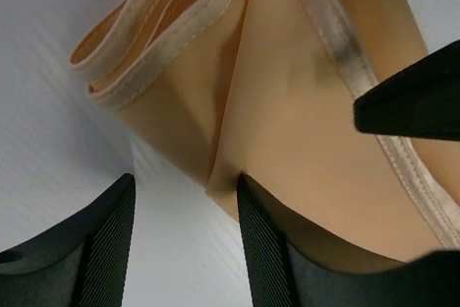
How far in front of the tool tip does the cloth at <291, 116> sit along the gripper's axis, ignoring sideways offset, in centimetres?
0.6 cm.
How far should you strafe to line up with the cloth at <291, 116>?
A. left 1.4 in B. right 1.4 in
B
